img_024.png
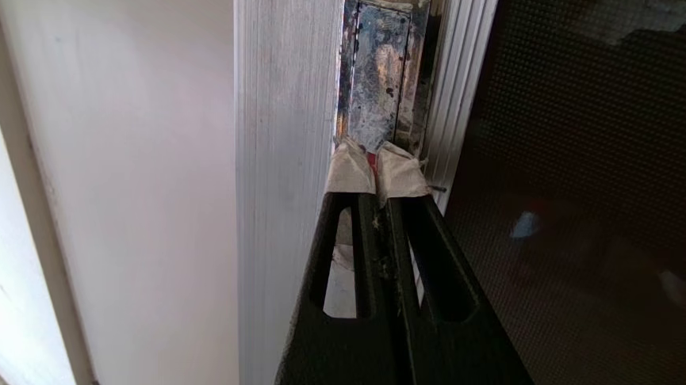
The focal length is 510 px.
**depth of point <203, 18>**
About 0.430 m.

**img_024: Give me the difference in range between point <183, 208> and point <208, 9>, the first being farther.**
About 0.144 m.

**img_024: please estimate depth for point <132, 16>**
About 0.480 m.

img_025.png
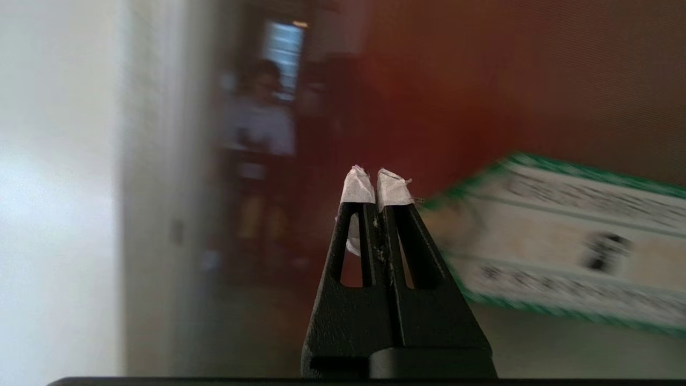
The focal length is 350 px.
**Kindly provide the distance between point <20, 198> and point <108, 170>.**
About 0.186 m.

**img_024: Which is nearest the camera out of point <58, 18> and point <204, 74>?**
Point <204, 74>.

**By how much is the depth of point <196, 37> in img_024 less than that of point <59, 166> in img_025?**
0.117 m.

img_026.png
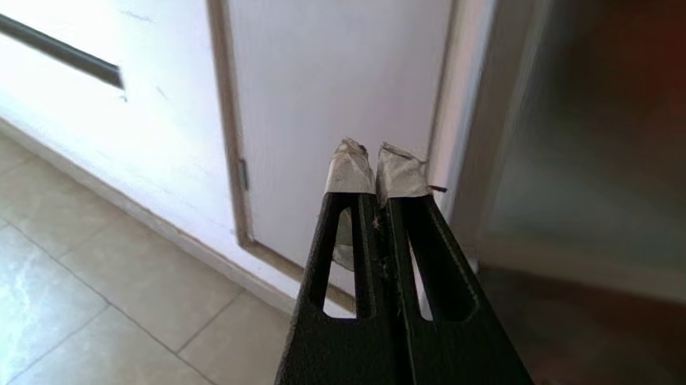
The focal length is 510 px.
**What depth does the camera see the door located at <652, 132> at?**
About 0.348 m.

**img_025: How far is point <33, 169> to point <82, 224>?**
About 0.119 m.

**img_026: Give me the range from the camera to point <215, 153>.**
About 1.348 m.

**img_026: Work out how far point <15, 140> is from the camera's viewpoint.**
About 2.193 m.

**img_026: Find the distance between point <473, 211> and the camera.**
About 0.427 m.

